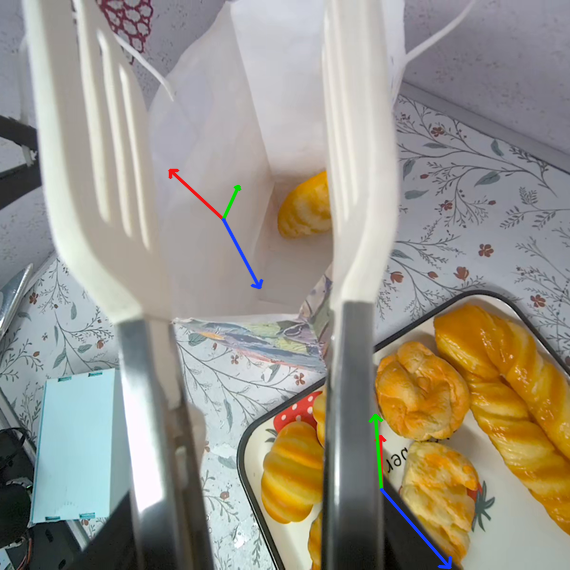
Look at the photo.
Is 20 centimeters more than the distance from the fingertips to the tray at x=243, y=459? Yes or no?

no

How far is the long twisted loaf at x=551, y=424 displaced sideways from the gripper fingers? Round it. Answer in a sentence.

For the fingers to line up with the long twisted loaf at x=551, y=424, the hand should shift 27 centimeters right.

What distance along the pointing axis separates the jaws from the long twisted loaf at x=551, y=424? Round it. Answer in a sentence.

Along the gripper's pointing direction, the long twisted loaf at x=551, y=424 lies ahead of the fingertips by 14 centimeters.

